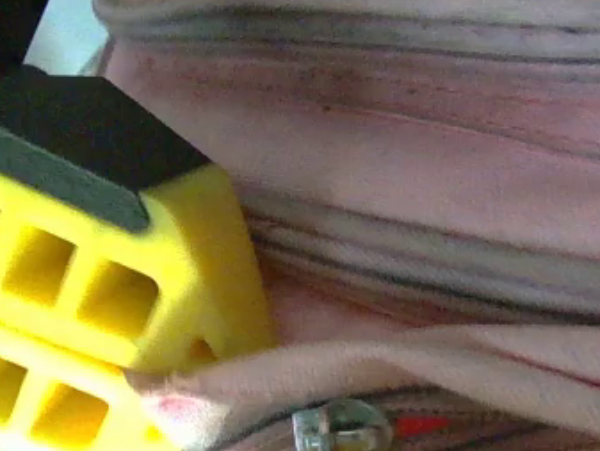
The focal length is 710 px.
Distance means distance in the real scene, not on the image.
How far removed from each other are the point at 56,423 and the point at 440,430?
5.9cm

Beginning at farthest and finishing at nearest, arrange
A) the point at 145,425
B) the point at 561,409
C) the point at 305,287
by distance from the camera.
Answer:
the point at 305,287 → the point at 145,425 → the point at 561,409

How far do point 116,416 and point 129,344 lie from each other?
0.013 m

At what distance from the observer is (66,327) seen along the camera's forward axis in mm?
100

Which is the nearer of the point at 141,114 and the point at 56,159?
the point at 56,159

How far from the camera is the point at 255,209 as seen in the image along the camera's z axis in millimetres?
139

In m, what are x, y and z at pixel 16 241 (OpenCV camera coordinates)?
(-0.038, 0.002, 0.095)

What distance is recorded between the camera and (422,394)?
0.100m

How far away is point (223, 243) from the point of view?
0.356 feet

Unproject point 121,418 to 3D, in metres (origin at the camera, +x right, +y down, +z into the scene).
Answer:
(-0.027, 0.029, 0.107)

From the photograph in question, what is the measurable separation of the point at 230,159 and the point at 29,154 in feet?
0.203

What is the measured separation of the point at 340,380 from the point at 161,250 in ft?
0.101

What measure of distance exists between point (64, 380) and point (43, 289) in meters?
0.014

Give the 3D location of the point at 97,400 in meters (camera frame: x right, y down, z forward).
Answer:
(-0.033, 0.029, 0.115)

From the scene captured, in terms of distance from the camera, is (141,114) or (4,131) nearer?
(4,131)

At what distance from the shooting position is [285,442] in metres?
0.101

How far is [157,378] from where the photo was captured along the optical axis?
0.104m

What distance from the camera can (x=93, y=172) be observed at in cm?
9.3

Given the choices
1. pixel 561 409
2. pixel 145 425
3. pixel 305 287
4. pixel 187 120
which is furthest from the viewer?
pixel 187 120

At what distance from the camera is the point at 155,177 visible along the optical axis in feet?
0.334

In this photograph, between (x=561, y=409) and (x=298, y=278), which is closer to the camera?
(x=561, y=409)

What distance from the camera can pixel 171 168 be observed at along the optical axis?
10.9cm
